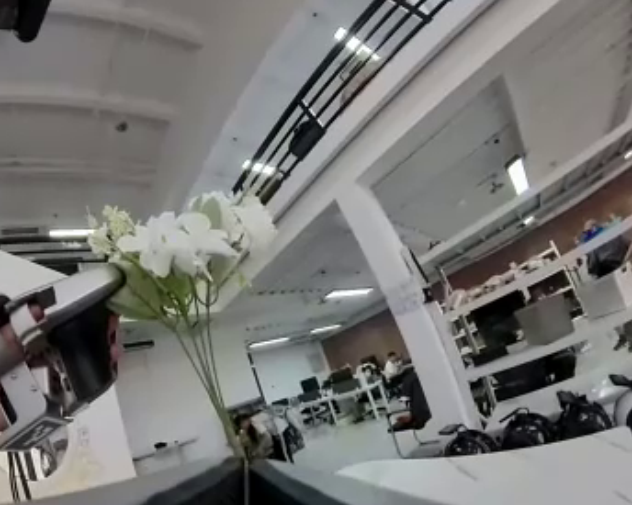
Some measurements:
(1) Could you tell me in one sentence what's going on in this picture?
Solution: A tilted view of a bright, open workspace shows a metallic gripper beside a bunch of white flowers with green stems, with desks, chairs, shelves and a railed upper level in the background.
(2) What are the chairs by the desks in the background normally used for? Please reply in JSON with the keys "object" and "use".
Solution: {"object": "chair", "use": "sitting on, for example while working at a desk"}
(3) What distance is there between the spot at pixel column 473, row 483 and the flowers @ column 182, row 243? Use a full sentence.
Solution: From the spot at pixel column 473, row 483 to the flowers @ column 182, row 243 it is 0.73 m.
